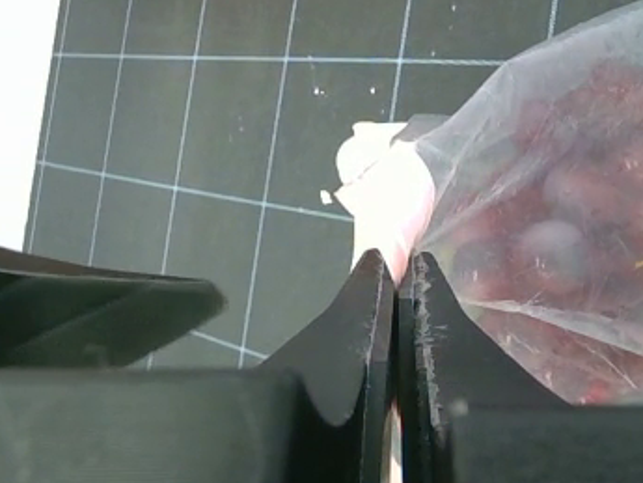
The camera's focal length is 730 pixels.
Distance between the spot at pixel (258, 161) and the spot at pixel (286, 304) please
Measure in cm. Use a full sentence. The spot at pixel (258, 161) and the spot at pixel (286, 304) are 10.9 cm apart.
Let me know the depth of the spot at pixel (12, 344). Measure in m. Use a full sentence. From the viewpoint of this photo, the spot at pixel (12, 344) is 0.247 m away.
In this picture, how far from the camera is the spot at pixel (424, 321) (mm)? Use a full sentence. Looking through the camera, the spot at pixel (424, 321) is about 106 mm away.
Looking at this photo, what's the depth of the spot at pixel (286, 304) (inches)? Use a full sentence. The spot at pixel (286, 304) has a depth from the camera of 20.8 in.
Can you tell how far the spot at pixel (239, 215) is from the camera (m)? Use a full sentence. Measured from the camera, the spot at pixel (239, 215) is 0.563 m away.
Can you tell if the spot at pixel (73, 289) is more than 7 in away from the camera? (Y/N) Y
